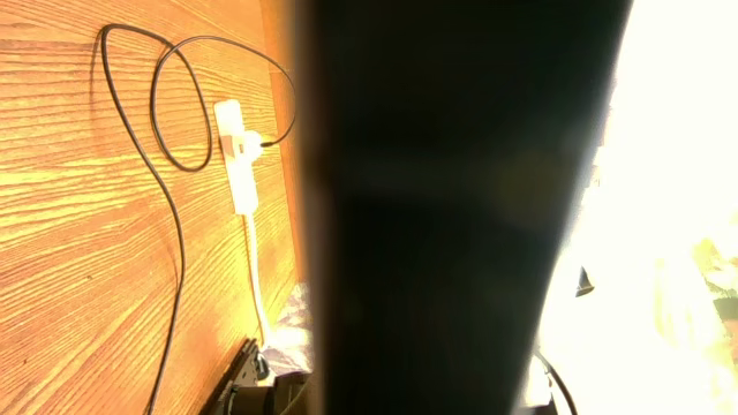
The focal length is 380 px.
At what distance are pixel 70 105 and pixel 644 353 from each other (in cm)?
140.4

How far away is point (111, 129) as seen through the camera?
0.399 metres

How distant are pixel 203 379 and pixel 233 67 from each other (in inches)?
22.33

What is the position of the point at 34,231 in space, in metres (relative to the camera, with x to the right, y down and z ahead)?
(-0.276, 0.019, 0.304)

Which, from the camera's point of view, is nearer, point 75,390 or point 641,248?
point 75,390

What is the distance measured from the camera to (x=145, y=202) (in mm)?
448

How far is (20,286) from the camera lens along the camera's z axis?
290 mm

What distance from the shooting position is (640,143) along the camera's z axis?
999 millimetres

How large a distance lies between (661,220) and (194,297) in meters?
1.183

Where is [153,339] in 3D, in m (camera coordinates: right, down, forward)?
(-0.256, 0.155, 0.440)

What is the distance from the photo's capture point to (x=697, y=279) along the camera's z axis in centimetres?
105.8

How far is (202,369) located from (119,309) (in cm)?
19.9

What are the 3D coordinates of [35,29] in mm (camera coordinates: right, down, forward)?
(-290, -155, 321)

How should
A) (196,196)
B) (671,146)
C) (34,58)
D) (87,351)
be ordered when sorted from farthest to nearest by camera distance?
(671,146) > (196,196) > (87,351) > (34,58)

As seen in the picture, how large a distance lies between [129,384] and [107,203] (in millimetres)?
195

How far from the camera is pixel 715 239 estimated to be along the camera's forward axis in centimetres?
104.1

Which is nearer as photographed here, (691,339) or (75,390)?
(75,390)

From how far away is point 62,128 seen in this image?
0.339 meters

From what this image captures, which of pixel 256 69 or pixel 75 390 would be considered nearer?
pixel 75 390

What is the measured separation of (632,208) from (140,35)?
1.184 m

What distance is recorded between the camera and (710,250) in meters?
1.046

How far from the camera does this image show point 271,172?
93.1 centimetres

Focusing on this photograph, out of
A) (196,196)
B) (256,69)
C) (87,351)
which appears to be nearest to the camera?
(87,351)
